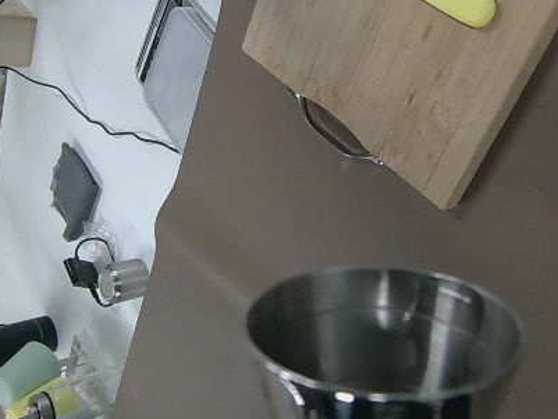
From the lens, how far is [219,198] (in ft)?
2.084

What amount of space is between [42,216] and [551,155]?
39.86 inches

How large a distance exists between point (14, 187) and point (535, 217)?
1.115 metres

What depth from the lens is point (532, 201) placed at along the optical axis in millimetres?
399

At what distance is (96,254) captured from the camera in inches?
41.07

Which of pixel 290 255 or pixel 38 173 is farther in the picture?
pixel 38 173

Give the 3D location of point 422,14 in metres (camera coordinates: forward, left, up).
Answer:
(0.419, -0.095, 0.129)

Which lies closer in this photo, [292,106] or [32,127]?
[292,106]

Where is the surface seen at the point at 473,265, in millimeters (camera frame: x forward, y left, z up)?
(436, -132, -38)

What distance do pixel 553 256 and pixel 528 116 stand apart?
0.291 ft

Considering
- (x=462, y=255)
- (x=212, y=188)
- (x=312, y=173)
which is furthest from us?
(x=212, y=188)

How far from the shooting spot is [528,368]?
417 millimetres

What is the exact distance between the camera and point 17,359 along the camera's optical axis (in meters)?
1.024

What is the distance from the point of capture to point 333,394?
187 millimetres

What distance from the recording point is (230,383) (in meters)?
0.662

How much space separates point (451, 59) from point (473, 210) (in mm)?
102

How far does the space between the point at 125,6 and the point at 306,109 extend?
0.496m

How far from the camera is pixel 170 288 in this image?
0.720 meters

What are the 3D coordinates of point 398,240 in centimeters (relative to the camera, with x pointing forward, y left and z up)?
(47.9, -8.9, -2.3)

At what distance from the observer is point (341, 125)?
0.503 m

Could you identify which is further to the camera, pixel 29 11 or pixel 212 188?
pixel 29 11

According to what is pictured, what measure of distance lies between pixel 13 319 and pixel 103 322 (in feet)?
1.309

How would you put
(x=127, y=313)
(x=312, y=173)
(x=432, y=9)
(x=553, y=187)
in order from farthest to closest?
(x=127, y=313)
(x=312, y=173)
(x=432, y=9)
(x=553, y=187)
